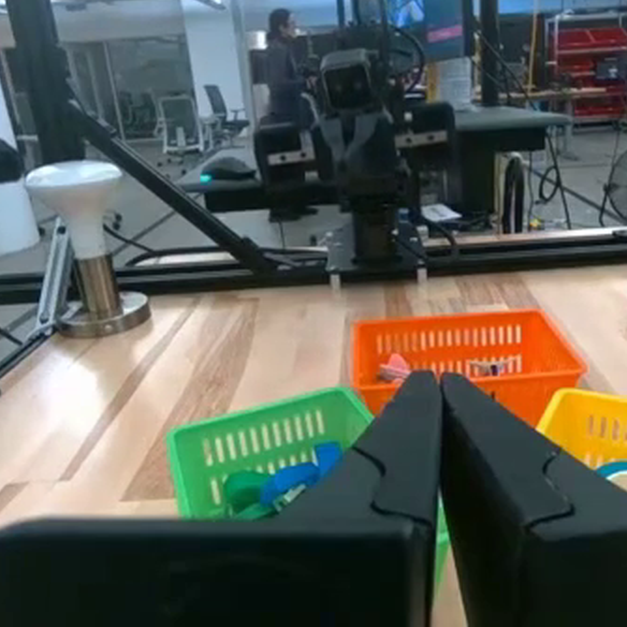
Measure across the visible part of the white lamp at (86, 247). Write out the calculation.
Actual size ≈ 18.2 cm
Edges: (69, 162), (105, 334)
Apparent size = √((105 - 69)² + (334 - 162)²) = 176 px
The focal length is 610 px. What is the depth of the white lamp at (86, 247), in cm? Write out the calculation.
Distance from the camera = focal length · actual size / apparent size = 610 · 18.2 / 176 = 63.1 cm
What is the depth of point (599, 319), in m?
0.606
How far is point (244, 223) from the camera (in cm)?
112.3
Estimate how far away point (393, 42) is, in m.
0.629
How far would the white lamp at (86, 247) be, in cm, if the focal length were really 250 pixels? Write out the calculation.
Distance from the camera = focal length · actual size / apparent size = 250 · 18.2 / 176 = 25.9 cm
